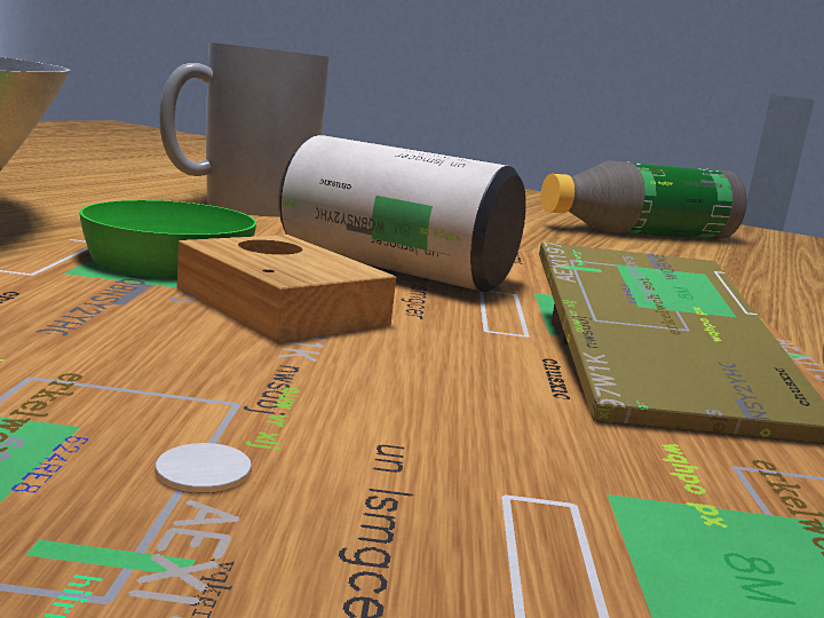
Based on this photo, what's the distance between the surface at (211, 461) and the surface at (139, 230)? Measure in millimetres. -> 191 mm
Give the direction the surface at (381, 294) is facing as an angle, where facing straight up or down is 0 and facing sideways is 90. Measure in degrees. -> 90°
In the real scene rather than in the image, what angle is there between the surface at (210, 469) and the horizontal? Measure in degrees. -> 0°
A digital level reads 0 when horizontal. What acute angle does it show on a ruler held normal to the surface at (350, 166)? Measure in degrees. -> 42°
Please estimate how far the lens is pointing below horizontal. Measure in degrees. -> 16°
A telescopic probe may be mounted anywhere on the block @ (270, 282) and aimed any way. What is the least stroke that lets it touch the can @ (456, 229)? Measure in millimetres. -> 32 mm
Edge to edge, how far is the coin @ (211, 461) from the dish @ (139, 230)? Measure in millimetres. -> 175 mm
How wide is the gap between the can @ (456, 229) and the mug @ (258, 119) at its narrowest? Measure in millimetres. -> 78 mm
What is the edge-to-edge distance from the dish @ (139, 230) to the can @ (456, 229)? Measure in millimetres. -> 17 mm
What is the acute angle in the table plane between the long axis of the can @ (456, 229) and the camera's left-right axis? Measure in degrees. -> 27°
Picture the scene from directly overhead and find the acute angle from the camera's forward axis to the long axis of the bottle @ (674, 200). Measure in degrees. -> 69°
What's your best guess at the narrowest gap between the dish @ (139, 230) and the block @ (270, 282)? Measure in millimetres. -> 6 mm
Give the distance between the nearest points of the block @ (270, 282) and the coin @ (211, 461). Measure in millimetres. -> 95 mm
